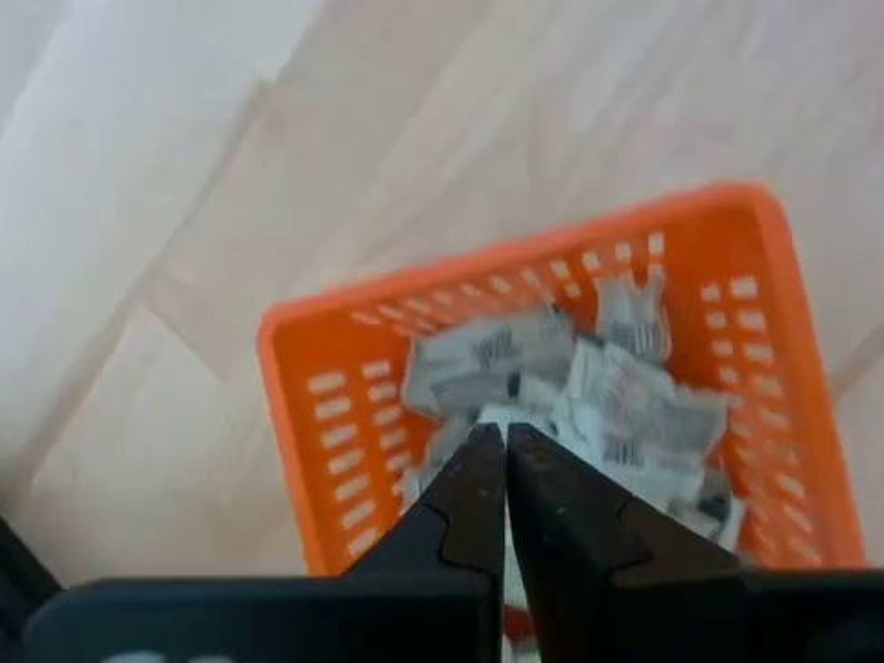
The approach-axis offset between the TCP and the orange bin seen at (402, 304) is 4.2 cm.
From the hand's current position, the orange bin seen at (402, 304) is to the left.
